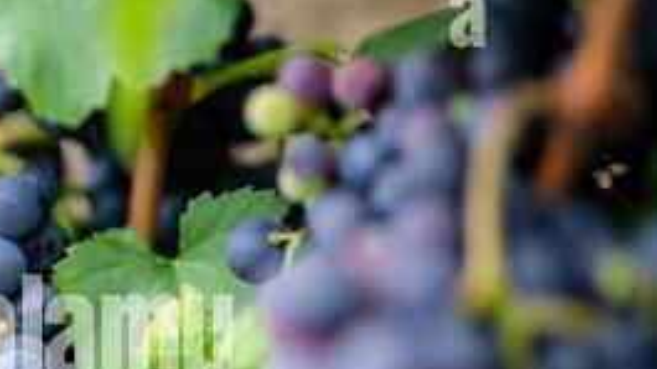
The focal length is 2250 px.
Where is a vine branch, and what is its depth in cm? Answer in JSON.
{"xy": [157, 154], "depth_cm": 47.9}
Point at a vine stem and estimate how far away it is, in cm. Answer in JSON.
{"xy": [492, 204], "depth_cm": 33.8}
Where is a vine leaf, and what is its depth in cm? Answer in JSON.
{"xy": [187, 330], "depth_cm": 44.3}
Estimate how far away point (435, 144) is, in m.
0.36
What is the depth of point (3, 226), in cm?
46.9
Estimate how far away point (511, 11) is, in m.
0.37
